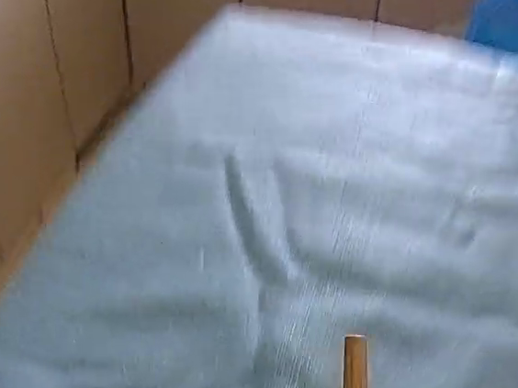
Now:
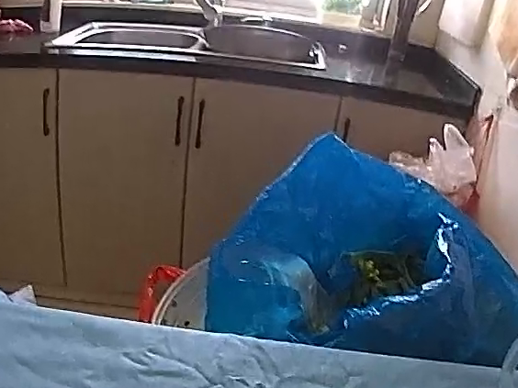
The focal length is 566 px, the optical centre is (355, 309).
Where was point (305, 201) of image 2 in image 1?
out of view
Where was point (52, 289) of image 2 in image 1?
hidden
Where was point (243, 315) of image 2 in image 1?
hidden
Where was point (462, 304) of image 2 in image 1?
out of view
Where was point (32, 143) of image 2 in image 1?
out of view
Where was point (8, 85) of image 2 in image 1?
out of view
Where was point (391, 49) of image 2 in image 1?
out of view
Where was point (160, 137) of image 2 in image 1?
out of view
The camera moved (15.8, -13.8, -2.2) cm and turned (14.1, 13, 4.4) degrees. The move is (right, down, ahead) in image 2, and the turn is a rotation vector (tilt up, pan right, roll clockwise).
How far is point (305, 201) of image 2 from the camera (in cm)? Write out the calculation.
In image 1: out of view, so can't triangulate
Depth ≈ 76.6 cm
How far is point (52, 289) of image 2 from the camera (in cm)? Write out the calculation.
In image 1: hidden, so can't triangulate
Depth ≈ 157.4 cm
